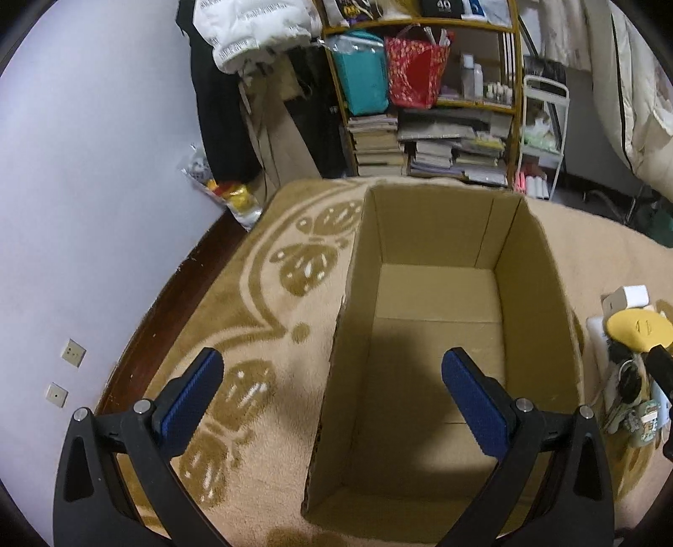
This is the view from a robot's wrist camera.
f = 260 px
Input: How far is pixel column 186, row 203 from me, looking through this camera?
Output: 973 millimetres.
Input: Depth reading at pixel column 526, row 301?
Output: 170 millimetres.
Input: Which is closer: pixel column 327, row 155, pixel column 392, row 336?
Output: Pixel column 392, row 336.
Input: Is pixel column 422, row 125 in front of pixel column 432, row 190, as seen from the camera? Yes or no?
Output: No.
Input: If I'm looking through this camera, how far away is pixel column 196, row 281?
Output: 1081 millimetres.
Input: Say how far pixel column 392, row 336 is from pixel column 196, row 281.
Output: 1081 millimetres.
Input: Pixel column 327, row 155 to pixel column 422, row 125, how far?
Output: 436 millimetres.
